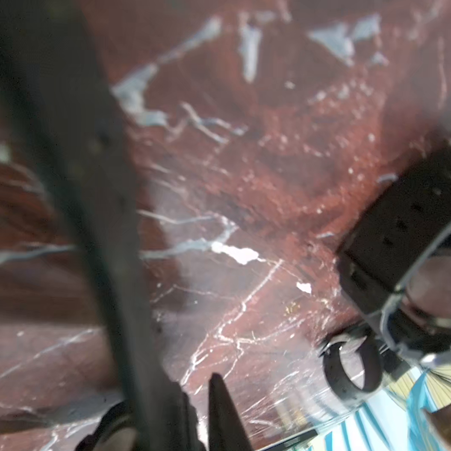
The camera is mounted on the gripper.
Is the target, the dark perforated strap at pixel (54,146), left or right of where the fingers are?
Left
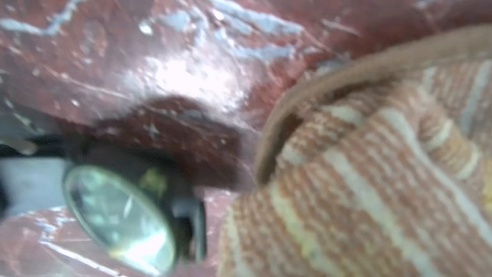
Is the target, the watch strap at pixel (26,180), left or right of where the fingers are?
Left
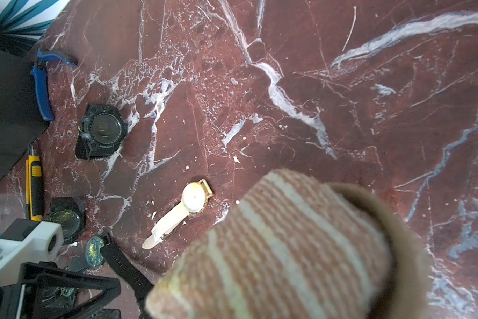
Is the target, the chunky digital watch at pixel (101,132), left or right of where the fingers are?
Left
